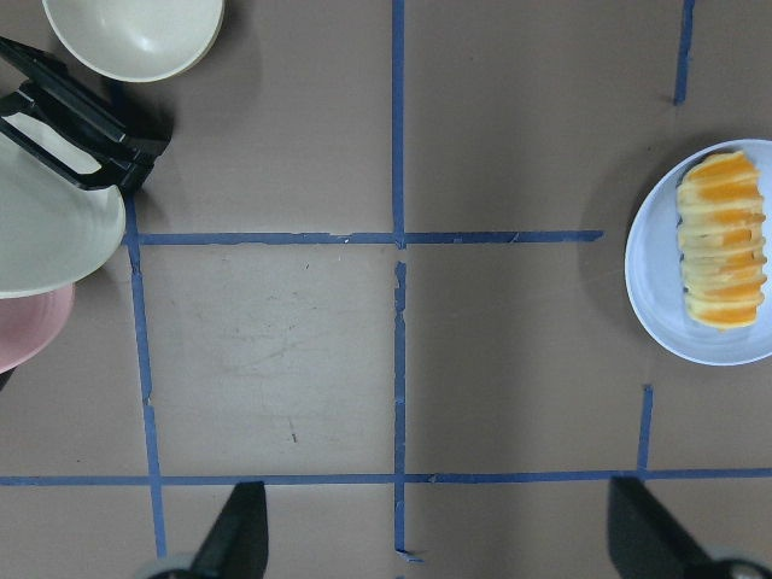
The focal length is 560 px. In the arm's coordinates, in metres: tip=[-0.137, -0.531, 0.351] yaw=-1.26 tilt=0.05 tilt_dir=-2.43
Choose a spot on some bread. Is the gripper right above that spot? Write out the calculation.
Bread: pixel (724, 256)
Where the gripper would land: (397, 290)
Error right in the image: about 0.273 m
Error up in the image: about 0.031 m
Image right, in the arm's axes = (cos(yaw), sin(yaw)) = (cos(-1.26), sin(-1.26)) = (0.306, -0.952)
Image up, in the arm's axes = (-sin(yaw), cos(yaw)) = (0.952, 0.306)
Move = error right * image right + error up * image up = 0.273 * (0.306, -0.952) + 0.031 * (0.952, 0.306) = (0.113, -0.250) m
New position = tip + move = (-0.137, -0.531) + (0.113, -0.250) = (-0.024, -0.781) m
Length of the move = sqrt(0.113^2 + (-0.250)^2) = 0.274 m
Lined up (within 0.02 m)? 0.274 >= 0.02, so no
